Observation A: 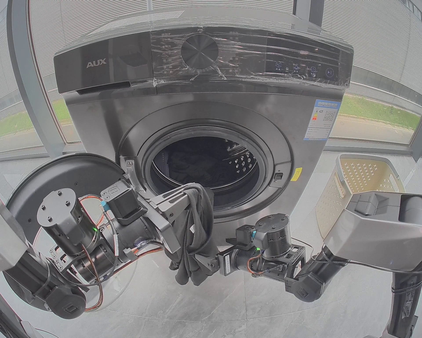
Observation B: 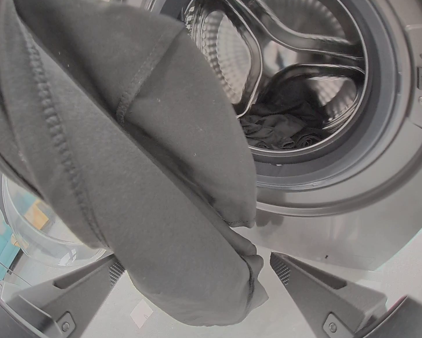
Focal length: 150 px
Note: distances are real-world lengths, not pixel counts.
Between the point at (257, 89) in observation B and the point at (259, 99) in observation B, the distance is 2.8 centimetres.
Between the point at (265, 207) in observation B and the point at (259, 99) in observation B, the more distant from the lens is the point at (259, 99) in observation B.
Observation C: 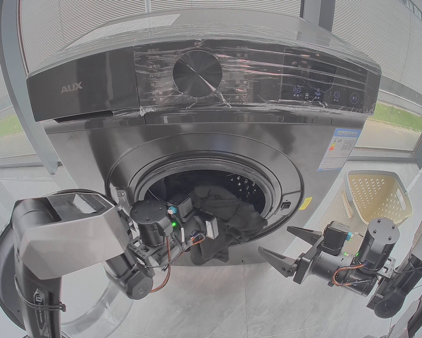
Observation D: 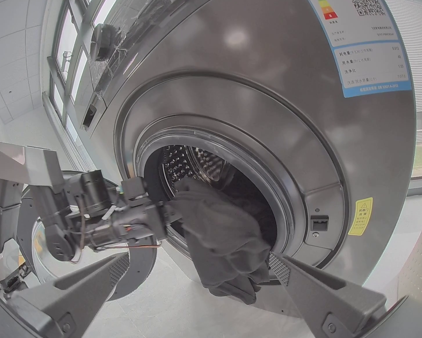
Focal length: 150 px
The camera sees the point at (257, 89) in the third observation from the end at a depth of 41.0 centimetres.
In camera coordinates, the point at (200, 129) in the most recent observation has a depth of 17.4 centimetres.
